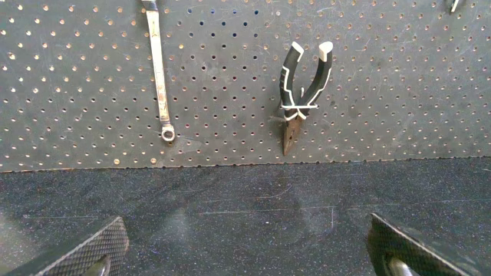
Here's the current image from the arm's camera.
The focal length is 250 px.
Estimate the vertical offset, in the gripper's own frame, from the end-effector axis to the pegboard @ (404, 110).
The gripper should go 5.0 centimetres down.

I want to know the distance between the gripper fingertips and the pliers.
Close to 23.6 centimetres.

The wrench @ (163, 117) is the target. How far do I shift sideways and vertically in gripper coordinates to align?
Shift 11.9 centimetres to the left and 5.0 centimetres down.

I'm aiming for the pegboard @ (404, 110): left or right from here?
Right for the pegboard.

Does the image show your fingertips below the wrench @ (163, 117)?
Yes.

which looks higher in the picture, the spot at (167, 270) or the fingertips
In the picture, the fingertips appear higher than the spot at (167, 270).

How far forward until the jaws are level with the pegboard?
I'd say 28.7 centimetres.

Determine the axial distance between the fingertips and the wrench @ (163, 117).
About 23.3 centimetres, forward only.

